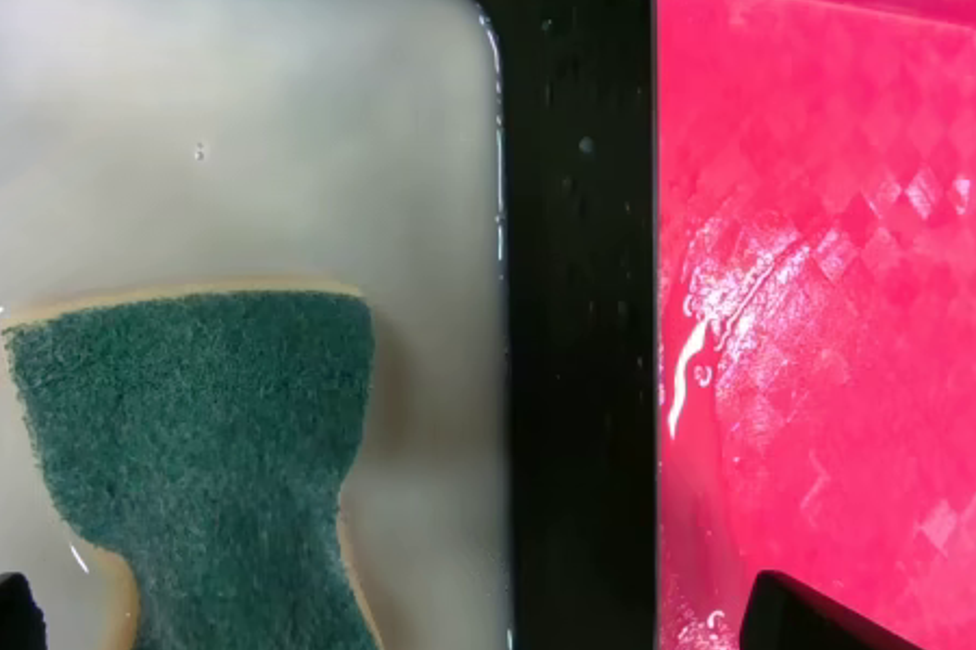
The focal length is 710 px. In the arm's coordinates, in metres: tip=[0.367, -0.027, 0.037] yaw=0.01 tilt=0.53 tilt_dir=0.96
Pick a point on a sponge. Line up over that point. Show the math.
Sponge: pixel (191, 391)
Going straight down, the gripper lands at: (312, 526)
Error right in the image ~ -0.024 m
Error up in the image ~ 0.029 m
Image right, in the arm's axes = (cos(yaw), sin(yaw)) = (cos(0.01), sin(0.01)) = (1.000, 0.010)
Image up, in the arm's axes = (-sin(yaw), cos(yaw)) = (-0.010, 1.000)
Move = error right * image right + error up * image up = -0.024 * (1.000, 0.010) + 0.029 * (-0.010, 1.000) = (-0.024, 0.029) m
New position = tip + move = (0.367, -0.027) + (-0.024, 0.029) = (0.343, 0.002) m
Distance to move = sqrt((-0.024)**2 + 0.029**2) = 0.038 m
Lined up already (within 0.02 m)? 0.038 >= 0.02, so no
